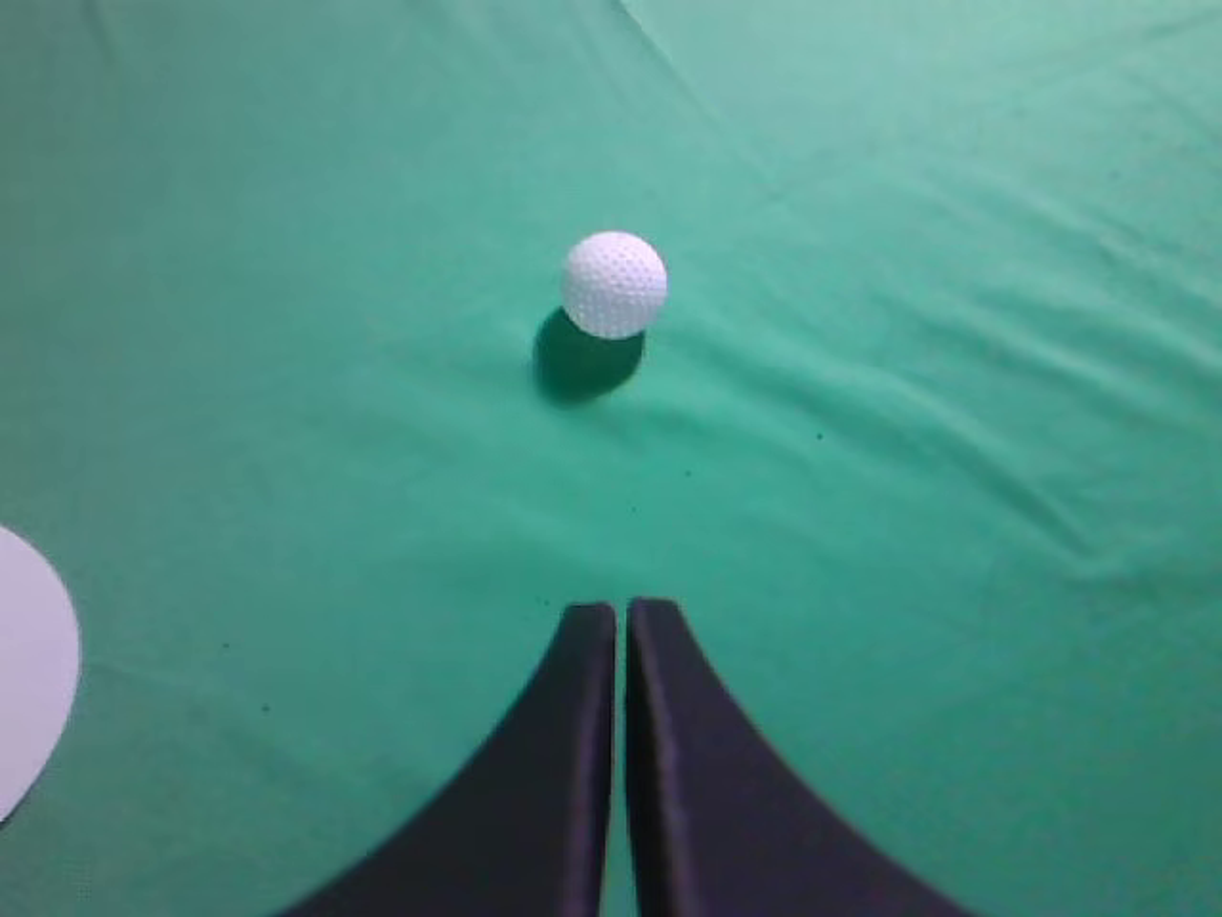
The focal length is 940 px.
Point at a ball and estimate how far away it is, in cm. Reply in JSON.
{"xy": [613, 268], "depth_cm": 33.6}
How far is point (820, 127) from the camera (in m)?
0.43
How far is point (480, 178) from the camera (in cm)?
39.8
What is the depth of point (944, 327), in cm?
38.1
